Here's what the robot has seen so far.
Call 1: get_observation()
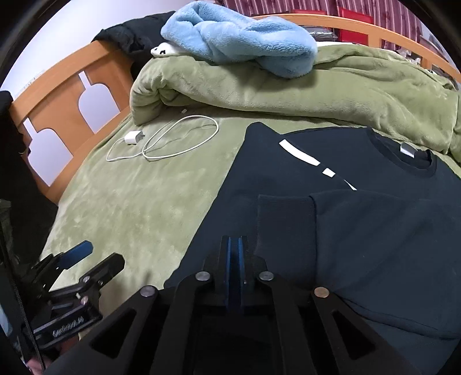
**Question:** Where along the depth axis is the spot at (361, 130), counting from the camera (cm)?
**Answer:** 23.9 cm.

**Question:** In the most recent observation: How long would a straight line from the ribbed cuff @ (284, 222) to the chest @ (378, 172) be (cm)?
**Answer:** 17.2 cm.

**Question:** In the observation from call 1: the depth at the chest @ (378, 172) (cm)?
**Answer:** 18.9 cm.

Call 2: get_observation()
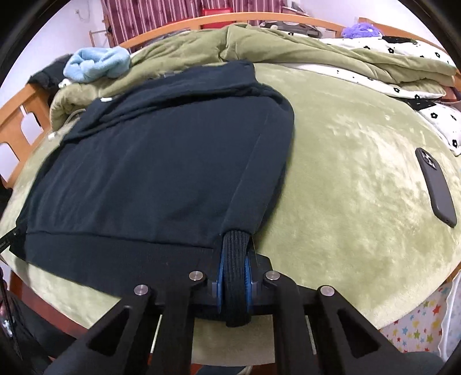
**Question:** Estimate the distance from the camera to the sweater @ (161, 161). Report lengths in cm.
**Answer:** 18.6 cm.

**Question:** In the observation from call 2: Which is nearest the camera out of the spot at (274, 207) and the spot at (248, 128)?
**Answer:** The spot at (274, 207).

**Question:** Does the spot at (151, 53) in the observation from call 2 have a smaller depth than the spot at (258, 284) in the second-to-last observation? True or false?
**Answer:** False.

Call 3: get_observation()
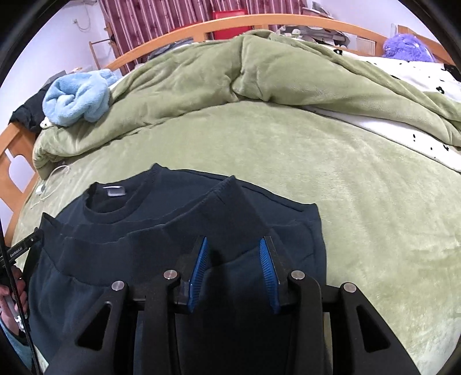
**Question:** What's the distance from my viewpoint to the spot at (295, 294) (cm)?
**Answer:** 6.8 cm.

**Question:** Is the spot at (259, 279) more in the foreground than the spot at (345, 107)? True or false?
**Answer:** True.

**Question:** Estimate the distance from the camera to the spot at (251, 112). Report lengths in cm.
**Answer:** 32.5 cm.

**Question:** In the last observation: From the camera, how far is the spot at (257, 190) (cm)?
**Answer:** 19.6 cm.

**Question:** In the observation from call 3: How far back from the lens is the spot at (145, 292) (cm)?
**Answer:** 6.6 cm.

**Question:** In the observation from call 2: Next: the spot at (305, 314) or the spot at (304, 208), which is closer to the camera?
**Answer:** The spot at (305, 314).

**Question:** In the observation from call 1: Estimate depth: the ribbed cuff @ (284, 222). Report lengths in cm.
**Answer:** 15.8 cm.

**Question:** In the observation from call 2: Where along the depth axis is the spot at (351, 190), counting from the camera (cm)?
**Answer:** 14.5 cm.

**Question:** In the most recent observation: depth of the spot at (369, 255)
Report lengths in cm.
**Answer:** 13.0 cm.

